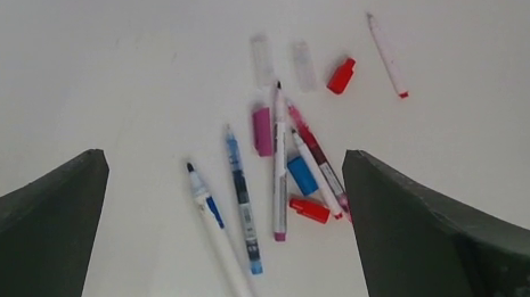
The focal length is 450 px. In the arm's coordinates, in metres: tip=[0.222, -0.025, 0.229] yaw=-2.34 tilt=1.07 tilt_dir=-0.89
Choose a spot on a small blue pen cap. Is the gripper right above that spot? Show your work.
Small blue pen cap: pixel (301, 174)
Where the gripper would land: (168, 176)
Offset right in the image ~ 0.110 m
Offset up in the image ~ 0.001 m
Image right, in the arm's axes = (cos(yaw), sin(yaw)) = (cos(-2.34), sin(-2.34)) = (-0.696, -0.718)
Image up, in the arm's axes = (-sin(yaw), cos(yaw)) = (0.718, -0.696)
Move = offset right * image right + offset up * image up = 0.110 * (-0.696, -0.718) + 0.001 * (0.718, -0.696) = (-0.076, -0.080) m
Goal = tip + move = (0.222, -0.025) + (-0.076, -0.080) = (0.146, -0.105) m
Distance to move = sqrt((-0.076)**2 + (-0.080)**2) = 0.110 m
Lined up (within 0.02 m)? 0.110 >= 0.02, so no
